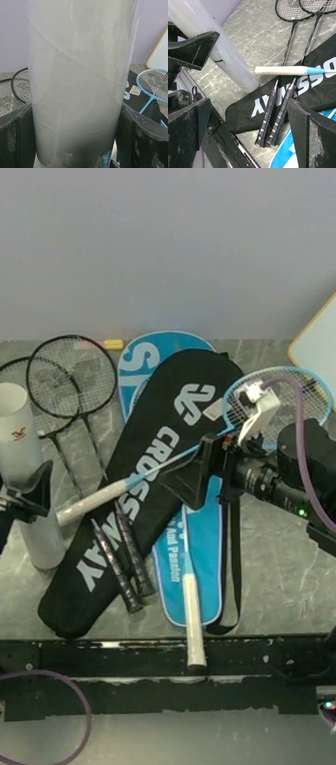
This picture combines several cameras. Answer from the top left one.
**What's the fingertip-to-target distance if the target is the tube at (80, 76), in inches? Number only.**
3.1

